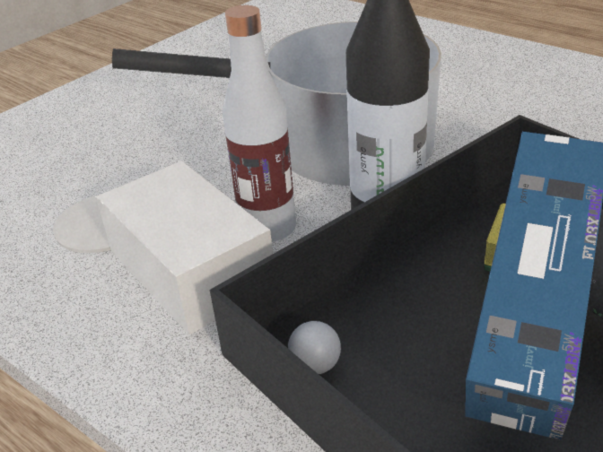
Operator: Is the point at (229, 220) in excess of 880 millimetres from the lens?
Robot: No.
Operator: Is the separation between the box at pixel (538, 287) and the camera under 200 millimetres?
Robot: No.
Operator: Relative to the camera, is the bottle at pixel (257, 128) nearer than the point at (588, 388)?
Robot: No.
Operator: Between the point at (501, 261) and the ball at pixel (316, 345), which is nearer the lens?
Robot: The point at (501, 261).
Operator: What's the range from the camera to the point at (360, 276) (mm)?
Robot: ~684 millimetres.
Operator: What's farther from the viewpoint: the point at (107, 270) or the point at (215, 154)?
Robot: The point at (215, 154).
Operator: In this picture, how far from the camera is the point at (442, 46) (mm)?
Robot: ~1104 millimetres.
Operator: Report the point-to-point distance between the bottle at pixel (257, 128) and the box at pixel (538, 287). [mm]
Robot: ~304 millimetres.
